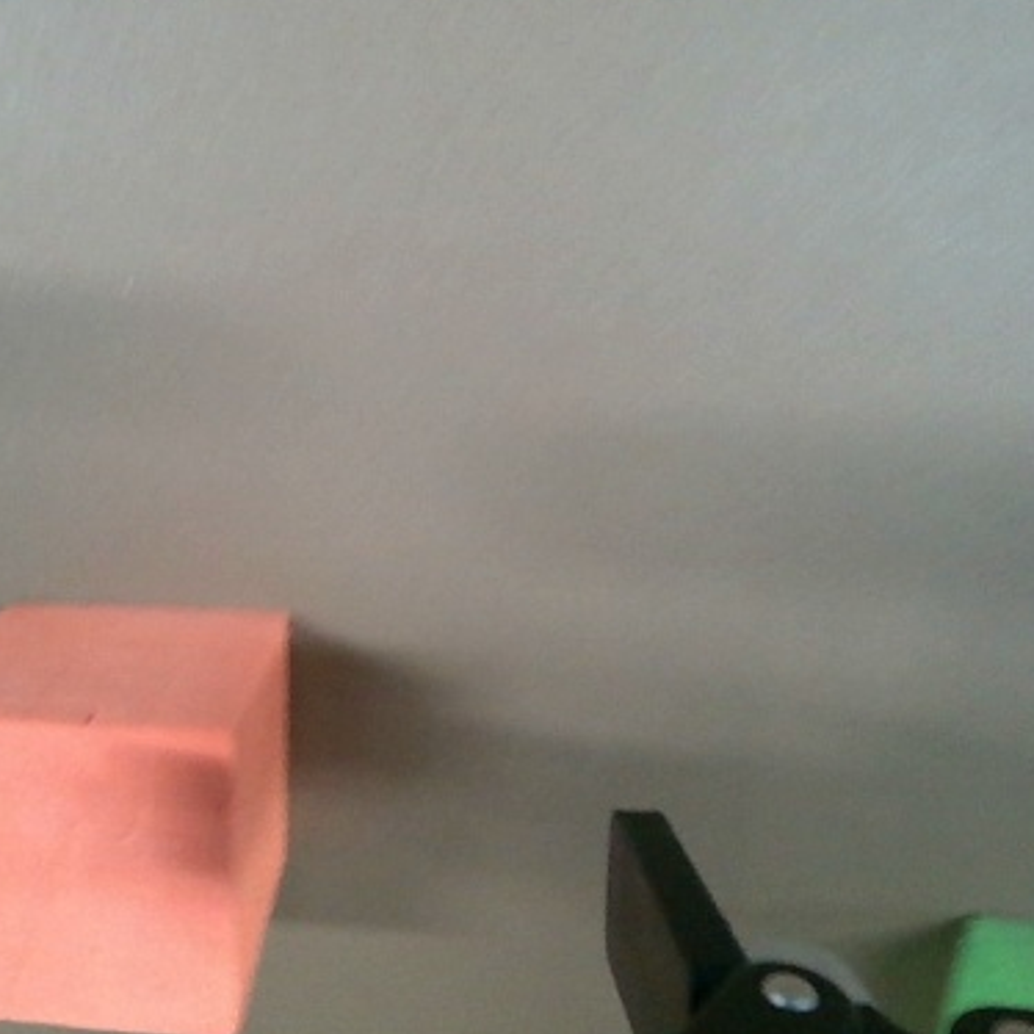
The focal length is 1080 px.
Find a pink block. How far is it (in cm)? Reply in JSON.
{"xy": [111, 736], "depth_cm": 17.6}
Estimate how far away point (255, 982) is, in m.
0.249
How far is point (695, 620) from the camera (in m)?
0.223
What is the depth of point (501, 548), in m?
0.223
